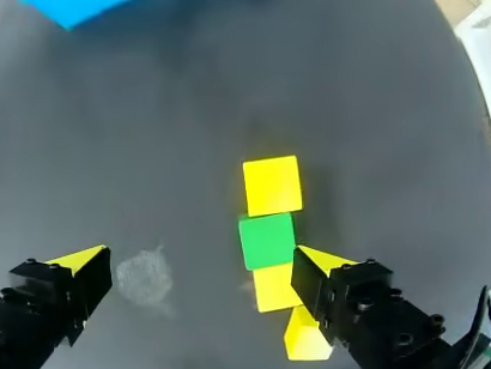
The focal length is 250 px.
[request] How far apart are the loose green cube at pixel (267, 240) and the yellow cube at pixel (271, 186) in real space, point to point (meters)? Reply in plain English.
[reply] Straight-line distance, the loose green cube at pixel (267, 240) to the yellow cube at pixel (271, 186): 0.029 metres.
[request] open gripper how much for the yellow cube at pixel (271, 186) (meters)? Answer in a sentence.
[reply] The yellow cube at pixel (271, 186) is approximately 0.029 metres in width.
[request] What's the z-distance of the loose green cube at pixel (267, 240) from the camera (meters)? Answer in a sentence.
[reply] The loose green cube at pixel (267, 240) appears at a camera distance of 0.127 metres.
